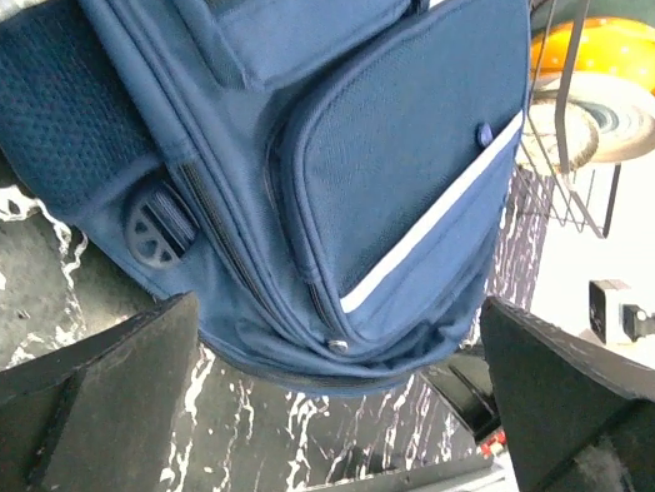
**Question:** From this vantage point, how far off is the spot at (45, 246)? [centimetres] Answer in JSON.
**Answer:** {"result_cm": 22.3}

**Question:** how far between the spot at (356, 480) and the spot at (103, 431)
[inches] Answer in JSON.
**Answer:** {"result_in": 17.0}

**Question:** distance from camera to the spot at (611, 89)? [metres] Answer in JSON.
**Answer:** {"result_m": 0.500}

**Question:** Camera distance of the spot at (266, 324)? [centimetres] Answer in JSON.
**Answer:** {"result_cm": 25.1}

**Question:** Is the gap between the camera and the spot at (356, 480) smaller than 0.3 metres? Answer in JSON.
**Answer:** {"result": false}

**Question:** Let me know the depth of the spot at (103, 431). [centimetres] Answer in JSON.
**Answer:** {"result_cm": 9.4}

